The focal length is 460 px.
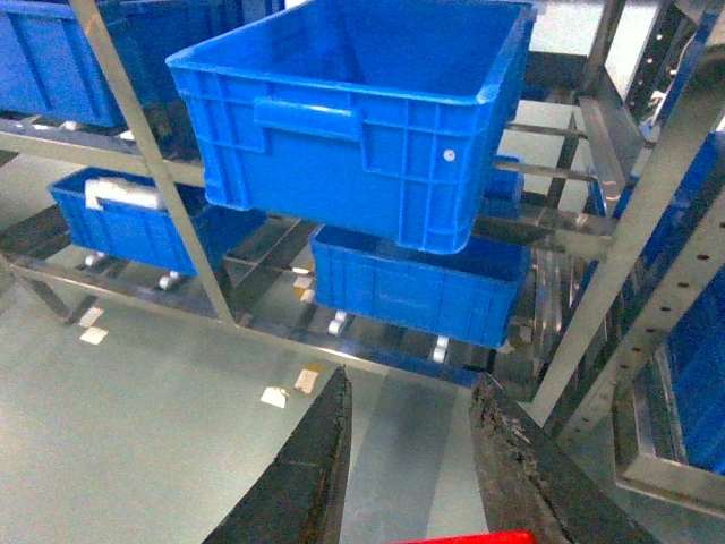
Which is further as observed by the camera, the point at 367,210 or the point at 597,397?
the point at 597,397

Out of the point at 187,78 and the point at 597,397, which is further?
the point at 597,397

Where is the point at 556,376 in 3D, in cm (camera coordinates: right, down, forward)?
(31.6, 15.7, 76.4)

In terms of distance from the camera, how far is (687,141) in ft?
1.430

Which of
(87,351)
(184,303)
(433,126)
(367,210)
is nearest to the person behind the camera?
(433,126)

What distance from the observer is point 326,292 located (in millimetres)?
986

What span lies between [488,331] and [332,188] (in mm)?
554

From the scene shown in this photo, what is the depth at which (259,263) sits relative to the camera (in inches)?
41.40

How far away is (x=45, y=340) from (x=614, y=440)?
1457mm

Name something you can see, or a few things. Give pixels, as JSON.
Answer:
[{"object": "red block", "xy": [476, 537]}]

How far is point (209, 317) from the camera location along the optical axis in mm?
994

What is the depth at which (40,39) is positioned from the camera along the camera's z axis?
2.237 ft

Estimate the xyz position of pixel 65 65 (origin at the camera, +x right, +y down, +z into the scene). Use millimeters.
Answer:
(-470, -339, 695)

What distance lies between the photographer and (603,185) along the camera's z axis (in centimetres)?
66.3

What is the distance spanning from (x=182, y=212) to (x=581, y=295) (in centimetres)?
63.6

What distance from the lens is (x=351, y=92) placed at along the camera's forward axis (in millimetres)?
394

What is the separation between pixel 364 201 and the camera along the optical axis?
0.473 metres

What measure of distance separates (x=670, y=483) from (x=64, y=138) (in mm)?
1109
